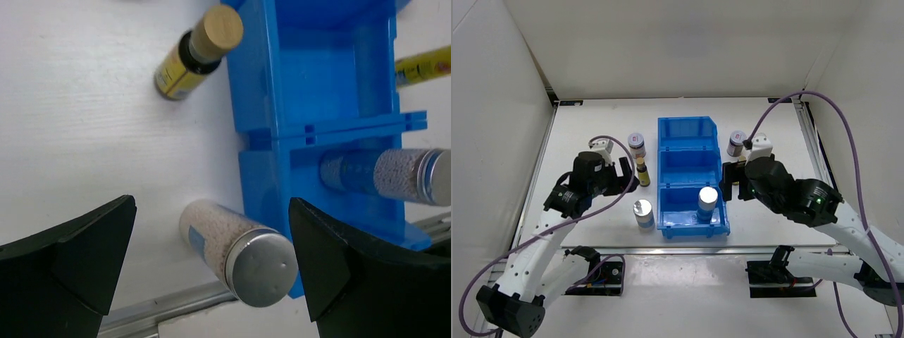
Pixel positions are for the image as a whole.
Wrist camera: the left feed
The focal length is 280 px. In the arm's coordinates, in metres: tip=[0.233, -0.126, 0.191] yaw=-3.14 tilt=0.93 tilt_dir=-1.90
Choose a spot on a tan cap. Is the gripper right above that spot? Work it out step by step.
Tan cap: pixel (217, 29)
Where the gripper would land: (152, 182)
Error right in the image: about 0.014 m
Error up in the image: about 0.107 m
Image right, in the arm's axes = (cos(yaw), sin(yaw)) = (cos(-3.14), sin(-3.14)) = (-1.000, -0.002)
Image up, in the arm's axes = (-sin(yaw), cos(yaw)) = (0.002, -1.000)
Move = error right * image right + error up * image up = 0.014 * (-1.000, -0.002) + 0.107 * (0.002, -1.000) = (-0.014, -0.107) m
Target = tip + move = (0.233, -0.126) + (-0.014, -0.107) = (0.219, -0.233) m
Distance to move = sqrt((-0.014)^2 + (-0.107)^2) = 0.108 m
Lined up (within 0.02 m)? 0.108 >= 0.02, so no
